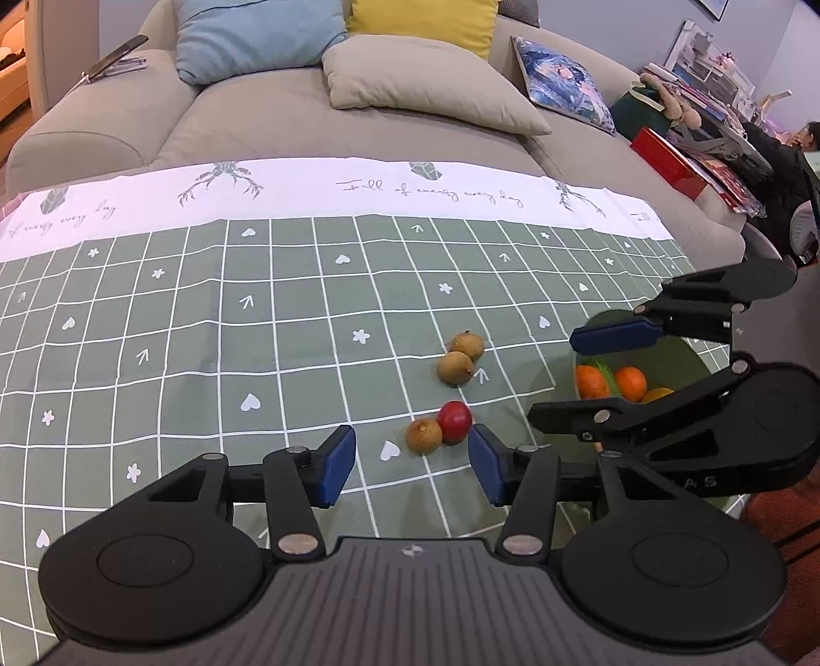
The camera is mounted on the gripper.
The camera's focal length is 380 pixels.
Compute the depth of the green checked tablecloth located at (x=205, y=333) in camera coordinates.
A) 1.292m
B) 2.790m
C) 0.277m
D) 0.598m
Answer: C
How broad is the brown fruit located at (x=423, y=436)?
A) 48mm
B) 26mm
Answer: B
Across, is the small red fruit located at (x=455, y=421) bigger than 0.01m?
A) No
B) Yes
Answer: B
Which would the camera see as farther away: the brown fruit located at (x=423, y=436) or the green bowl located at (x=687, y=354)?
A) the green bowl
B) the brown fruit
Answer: A
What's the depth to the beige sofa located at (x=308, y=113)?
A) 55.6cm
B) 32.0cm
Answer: A
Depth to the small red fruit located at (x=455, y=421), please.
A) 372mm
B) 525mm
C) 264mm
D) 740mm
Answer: C
